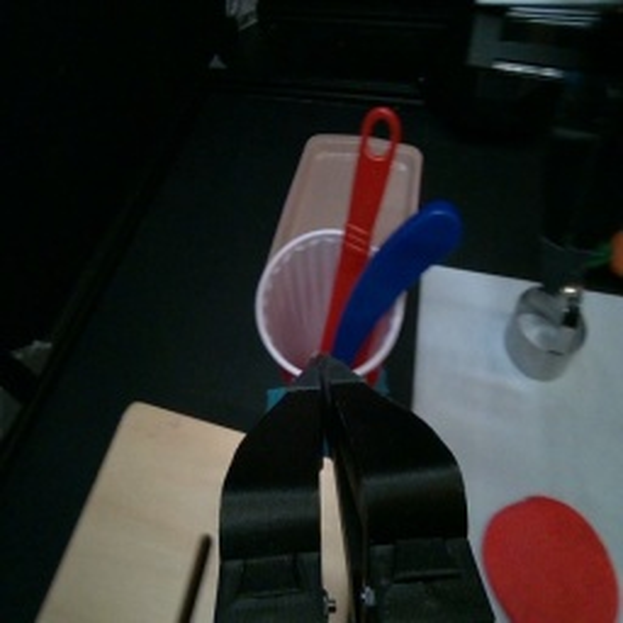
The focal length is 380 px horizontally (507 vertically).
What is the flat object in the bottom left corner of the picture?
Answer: A light wooden board
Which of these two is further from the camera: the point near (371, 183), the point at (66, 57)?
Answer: point at (66, 57)
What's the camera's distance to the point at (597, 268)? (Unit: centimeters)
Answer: 39.6
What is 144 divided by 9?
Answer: 144 divided by 9 is 16.
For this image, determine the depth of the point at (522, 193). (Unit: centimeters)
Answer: 45.3
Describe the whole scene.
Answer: A black gripper reaches over a dark surface toward a pale cup holding a red utensil and a blue one. Around it are a wooden board, a translucent tray or lid, and a white flat surface with a small metal container and a red rounded object on it. The background is mostly dark.
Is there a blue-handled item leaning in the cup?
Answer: Yes, there is.
